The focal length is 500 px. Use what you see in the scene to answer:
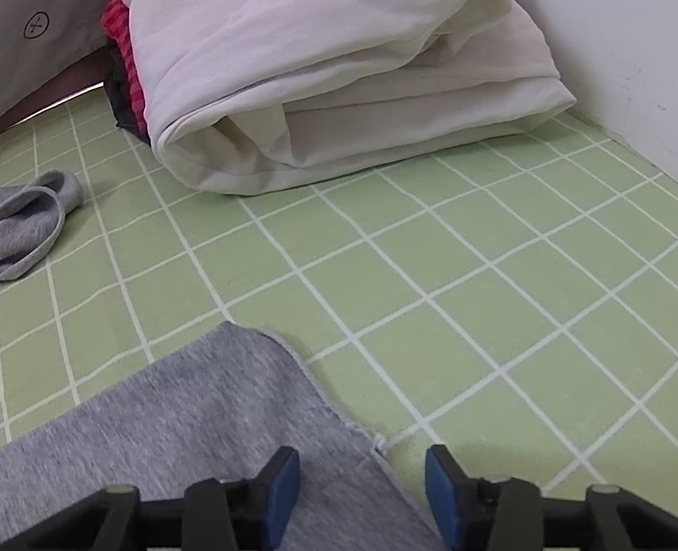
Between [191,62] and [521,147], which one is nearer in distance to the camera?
[191,62]

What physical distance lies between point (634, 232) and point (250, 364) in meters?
0.210

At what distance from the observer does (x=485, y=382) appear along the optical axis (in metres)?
0.180

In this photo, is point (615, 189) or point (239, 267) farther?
point (615, 189)

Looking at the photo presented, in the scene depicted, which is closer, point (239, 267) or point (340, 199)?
point (239, 267)

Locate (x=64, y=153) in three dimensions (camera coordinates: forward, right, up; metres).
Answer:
(0.345, -0.215, 0.101)

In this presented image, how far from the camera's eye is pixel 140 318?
0.215m

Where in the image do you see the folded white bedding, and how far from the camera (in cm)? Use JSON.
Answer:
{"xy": [328, 50], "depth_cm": 21.7}

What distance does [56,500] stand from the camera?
0.134 meters

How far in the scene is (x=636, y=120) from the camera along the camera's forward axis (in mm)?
284

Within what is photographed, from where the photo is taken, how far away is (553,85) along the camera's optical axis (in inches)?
10.85

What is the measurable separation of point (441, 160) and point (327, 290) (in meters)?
0.121

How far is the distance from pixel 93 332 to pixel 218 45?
0.149 m

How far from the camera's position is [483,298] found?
0.692 ft

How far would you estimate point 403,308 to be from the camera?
210 mm

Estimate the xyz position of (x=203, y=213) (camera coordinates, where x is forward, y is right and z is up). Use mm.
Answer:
(266, -74, 35)

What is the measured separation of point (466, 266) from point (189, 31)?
0.657 ft

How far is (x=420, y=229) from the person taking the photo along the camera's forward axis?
244mm
